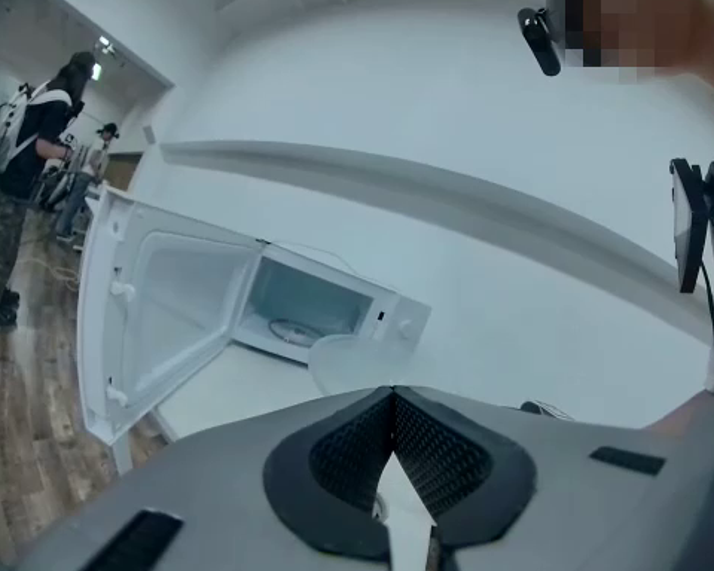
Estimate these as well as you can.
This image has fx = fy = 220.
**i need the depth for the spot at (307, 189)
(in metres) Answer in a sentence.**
Seen from the camera, the spot at (307, 189) lies at a depth of 1.115 metres.

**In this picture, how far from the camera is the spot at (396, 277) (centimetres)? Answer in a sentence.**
The spot at (396, 277) sits 88.9 centimetres from the camera.

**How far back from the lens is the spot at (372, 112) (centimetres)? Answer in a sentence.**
The spot at (372, 112) lies at roughly 83.1 centimetres from the camera.

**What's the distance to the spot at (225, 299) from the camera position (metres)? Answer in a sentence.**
In camera coordinates, the spot at (225, 299) has a depth of 0.438 metres.

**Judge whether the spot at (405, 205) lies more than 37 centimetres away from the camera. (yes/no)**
yes

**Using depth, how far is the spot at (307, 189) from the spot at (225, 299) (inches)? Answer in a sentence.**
The actual distance between the spot at (307, 189) and the spot at (225, 299) is close to 33.7 inches.

